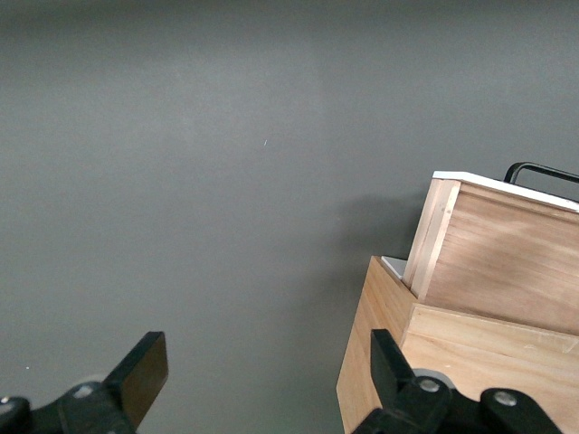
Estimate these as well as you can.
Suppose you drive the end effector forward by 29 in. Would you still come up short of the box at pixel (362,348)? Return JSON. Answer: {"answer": false}
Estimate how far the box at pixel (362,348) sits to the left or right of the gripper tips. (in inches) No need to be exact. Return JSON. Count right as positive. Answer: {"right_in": 5}
